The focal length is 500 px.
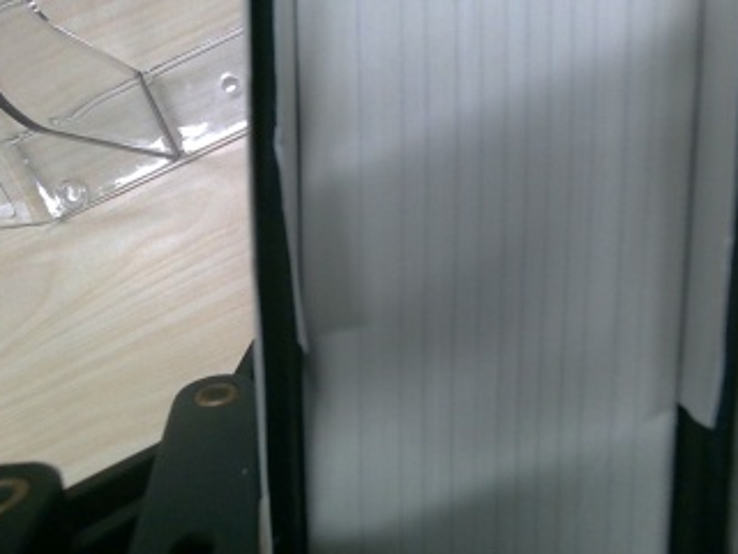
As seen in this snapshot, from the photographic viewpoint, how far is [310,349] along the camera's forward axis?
0.060 metres

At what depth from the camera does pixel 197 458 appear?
0.064 metres

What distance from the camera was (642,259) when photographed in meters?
0.056

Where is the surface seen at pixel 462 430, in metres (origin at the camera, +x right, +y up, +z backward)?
(0.011, -0.019, -0.060)

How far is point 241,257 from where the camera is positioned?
271mm

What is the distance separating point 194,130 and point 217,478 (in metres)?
0.231

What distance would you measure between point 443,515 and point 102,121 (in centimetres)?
26.3

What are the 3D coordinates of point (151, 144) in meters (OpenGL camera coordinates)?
(-0.111, 0.068, -0.257)

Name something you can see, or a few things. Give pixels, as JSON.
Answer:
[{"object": "clear rack", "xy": [42, 118]}]

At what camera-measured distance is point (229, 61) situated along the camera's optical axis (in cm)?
25.1

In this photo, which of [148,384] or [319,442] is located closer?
[319,442]

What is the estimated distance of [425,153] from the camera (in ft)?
0.182

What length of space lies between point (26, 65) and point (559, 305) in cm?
29.1

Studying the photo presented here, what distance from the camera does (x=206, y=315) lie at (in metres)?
0.276

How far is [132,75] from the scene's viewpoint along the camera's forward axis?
0.823 feet

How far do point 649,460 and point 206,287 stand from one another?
0.247m

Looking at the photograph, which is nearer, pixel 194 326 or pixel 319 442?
pixel 319 442
